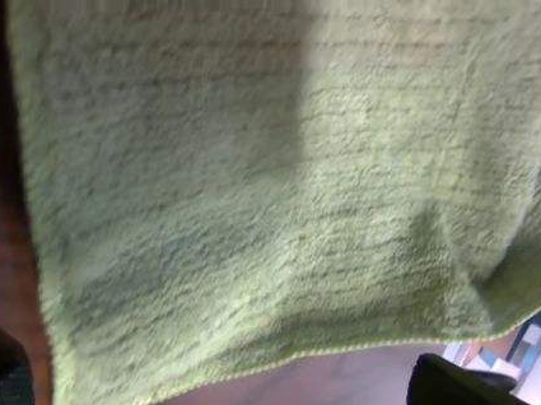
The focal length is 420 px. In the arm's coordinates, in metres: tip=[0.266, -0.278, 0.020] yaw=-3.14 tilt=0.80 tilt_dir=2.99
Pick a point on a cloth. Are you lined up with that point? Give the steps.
Cloth: at (297, 191)
Where the gripper would land if lowered straight down: (137, 318)
Offset right in the image ≈ 0.067 m
Offset up in the image ≈ 0.015 m
Image right, in the arm's axes = (cos(yaw), sin(yaw)) = (cos(-3.14), sin(-3.14)) = (-1.000, -0.002)
Image up, in the arm's axes = (-sin(yaw), cos(yaw)) = (0.002, -1.000)
Move = offset right * image right + offset up * image up = 0.067 * (-1.000, -0.002) + 0.015 * (0.002, -1.000) = (-0.067, -0.015) m
Target = tip + move = (0.266, -0.278) + (-0.067, -0.015) = (0.199, -0.293) m
Length of the move = sqrt((-0.067)^2 + (-0.015)^2) = 0.069 m
Lined up (within 0.02 m)? 0.069 >= 0.02, so no
